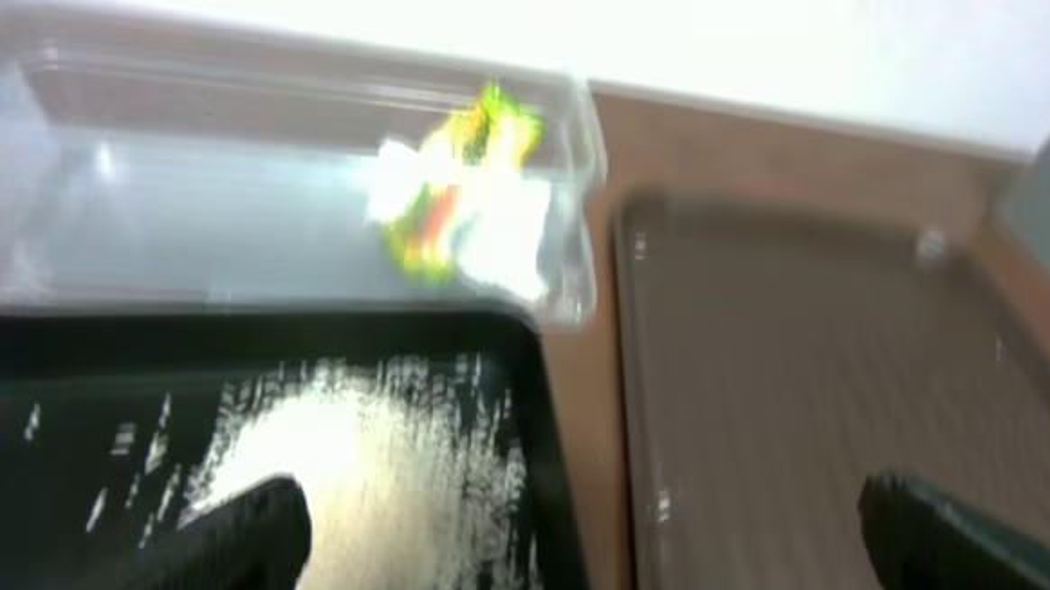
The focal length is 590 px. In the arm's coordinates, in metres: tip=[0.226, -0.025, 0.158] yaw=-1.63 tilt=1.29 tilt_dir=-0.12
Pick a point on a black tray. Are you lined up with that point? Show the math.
Black tray: at (94, 368)
Going straight down, the gripper lands: below the picture
Gap right in the picture ~ -0.198 m
Gap up in the picture ~ 0.129 m
Picture right, in the arm's axes = (cos(yaw), sin(yaw)) = (cos(-1.63), sin(-1.63)) = (-0.059, -0.998)
Picture up, in the arm's axes = (-sin(yaw), cos(yaw)) = (0.998, -0.059)
Move = gap right * picture right + gap up * picture up = -0.198 * (-0.059, -0.998) + 0.129 * (0.998, -0.059) = (0.140, 0.190) m
Goal = tip + move = (0.226, -0.025) + (0.140, 0.190) = (0.366, 0.165) m
Distance to move = sqrt(0.140**2 + 0.190**2) = 0.236 m
Lined up (within 0.02 m)? 0.236 >= 0.02, so no
